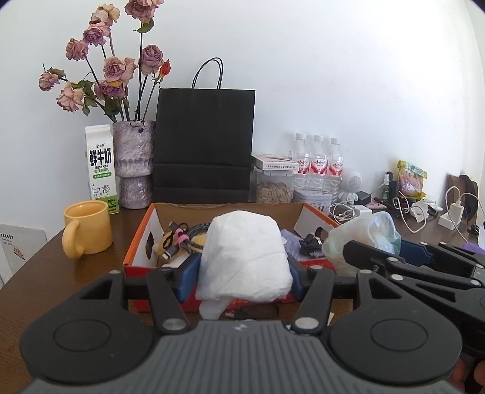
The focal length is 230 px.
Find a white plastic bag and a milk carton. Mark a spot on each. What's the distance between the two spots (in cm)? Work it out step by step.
White plastic bag: at (245, 260), depth: about 11.5 cm
Milk carton: at (100, 156), depth: about 47.6 cm
Offset in the image plane: about 38.1 cm
Depth offset = 47.6 - 11.5 = 36.1 cm
Distance = sqrt(offset in the image plane^2 + depth offset^2) = sqrt(38.1^2 + 36.1^2) = 52.5 cm
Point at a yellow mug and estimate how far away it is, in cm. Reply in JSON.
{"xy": [86, 234], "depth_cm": 33.1}
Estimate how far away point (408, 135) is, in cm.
73.2
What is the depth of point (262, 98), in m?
0.640
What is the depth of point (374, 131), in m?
0.711
